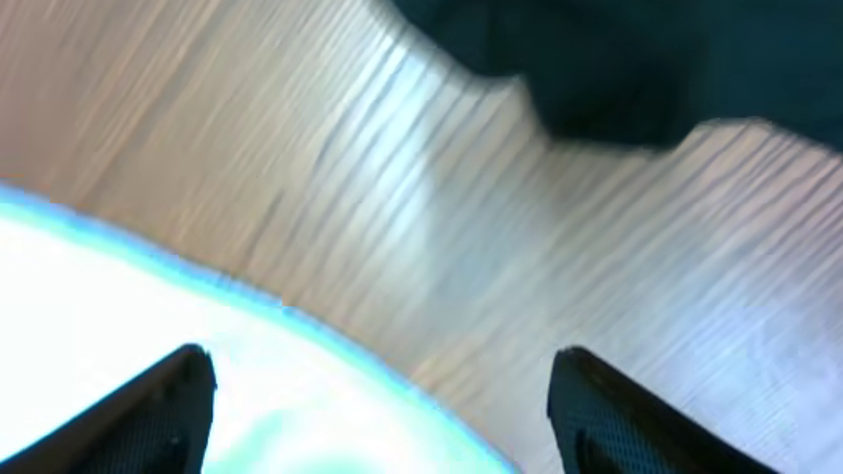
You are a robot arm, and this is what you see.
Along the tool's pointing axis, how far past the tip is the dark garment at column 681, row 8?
~16 cm.
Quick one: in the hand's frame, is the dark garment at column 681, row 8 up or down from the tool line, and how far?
Up: 5 cm.
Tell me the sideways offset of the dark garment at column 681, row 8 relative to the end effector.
Right: 13 cm.
